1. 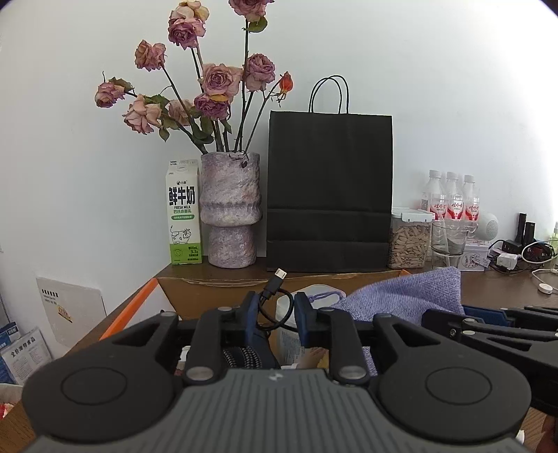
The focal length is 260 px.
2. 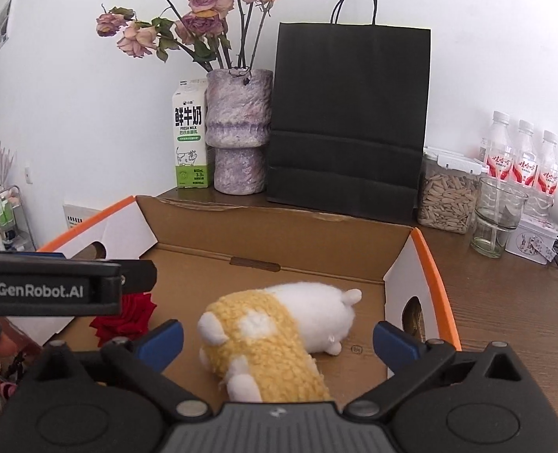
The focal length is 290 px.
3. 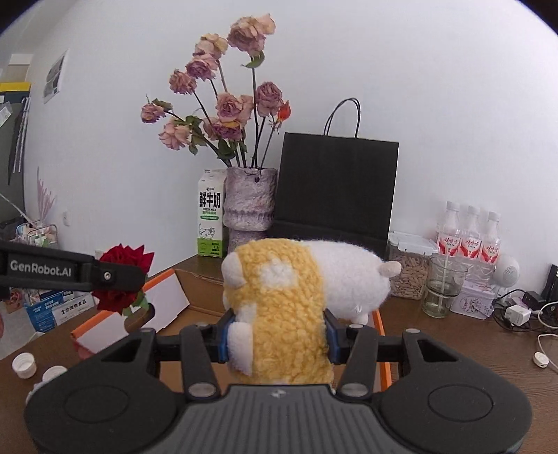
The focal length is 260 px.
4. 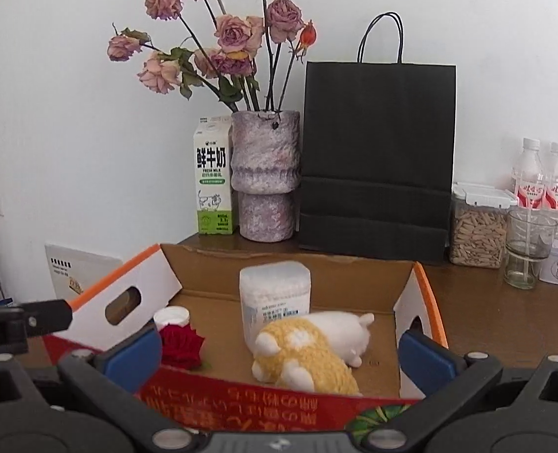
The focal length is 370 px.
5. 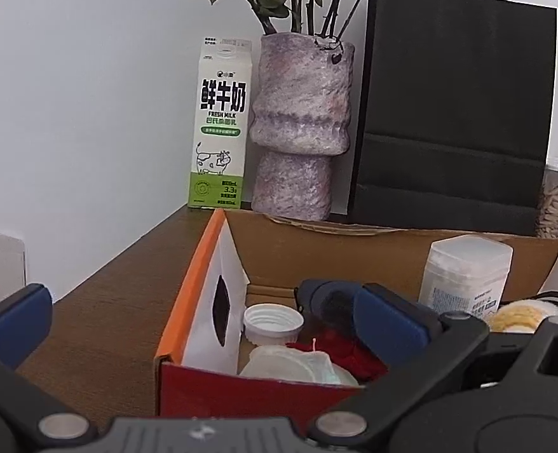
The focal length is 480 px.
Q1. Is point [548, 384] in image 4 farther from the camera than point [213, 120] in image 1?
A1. no

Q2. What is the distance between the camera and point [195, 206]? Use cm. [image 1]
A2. 55.0

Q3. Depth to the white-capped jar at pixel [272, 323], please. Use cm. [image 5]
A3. 32.5

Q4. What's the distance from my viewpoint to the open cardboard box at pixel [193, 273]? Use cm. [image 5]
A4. 24.9

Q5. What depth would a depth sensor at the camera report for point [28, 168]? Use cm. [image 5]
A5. 78.4

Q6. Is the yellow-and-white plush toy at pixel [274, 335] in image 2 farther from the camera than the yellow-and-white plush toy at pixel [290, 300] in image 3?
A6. yes

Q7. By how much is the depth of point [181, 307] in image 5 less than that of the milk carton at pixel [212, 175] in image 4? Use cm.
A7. 50.3

